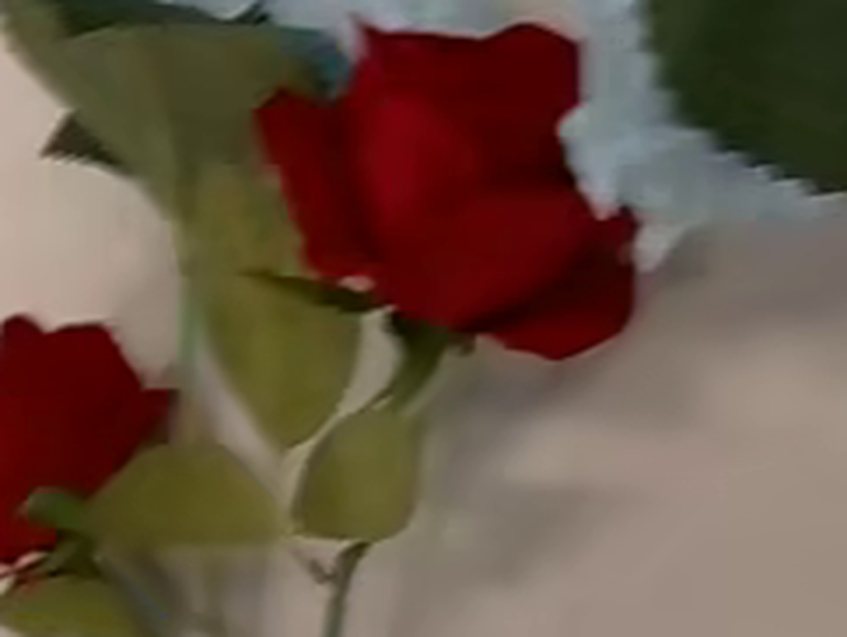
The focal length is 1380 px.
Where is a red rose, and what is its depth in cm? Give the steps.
Pixel: (439, 176)
Endpoints: (402, 36), (496, 337)
Span in the image = √((496 - 402)² + (337 - 36)²) = 315 px
Physical span ≈ 6.9 cm
Distance from the camera = focal length × physical span / span in the image = 1380 × 6.9 / 315 = 30.2 cm
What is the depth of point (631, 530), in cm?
33.9
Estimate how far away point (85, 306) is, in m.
0.481
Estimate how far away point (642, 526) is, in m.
0.336
